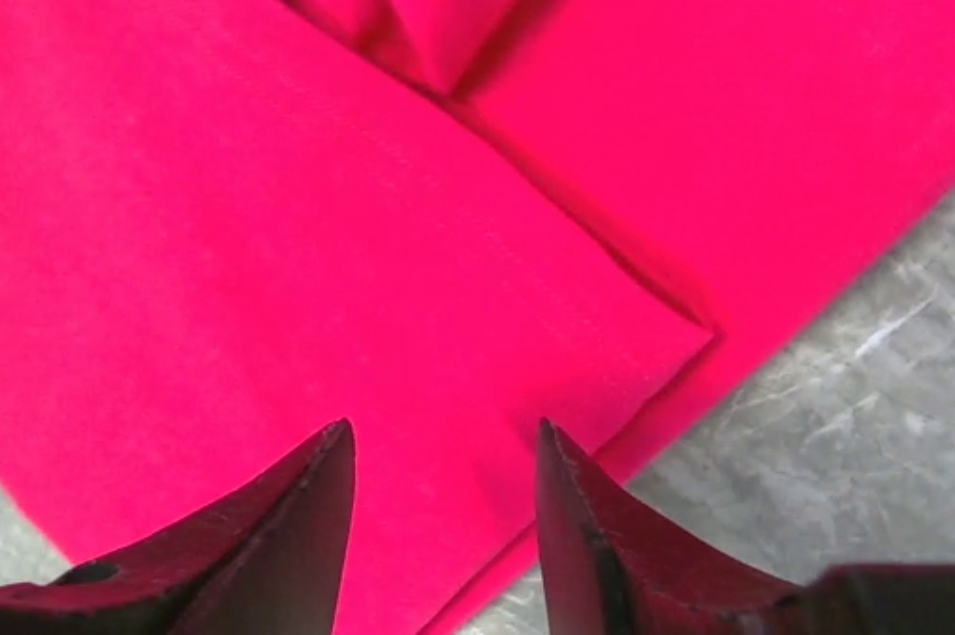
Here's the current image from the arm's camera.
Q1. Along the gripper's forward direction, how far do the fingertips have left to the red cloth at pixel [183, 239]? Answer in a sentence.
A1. The approach-axis offset between the TCP and the red cloth at pixel [183, 239] is 0.067 metres.

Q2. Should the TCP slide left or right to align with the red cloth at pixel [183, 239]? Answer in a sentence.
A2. With respect to the fingers, the red cloth at pixel [183, 239] is located on the left.

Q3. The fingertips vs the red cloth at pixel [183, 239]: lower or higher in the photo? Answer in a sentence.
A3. The fingertips are lower in the photo.

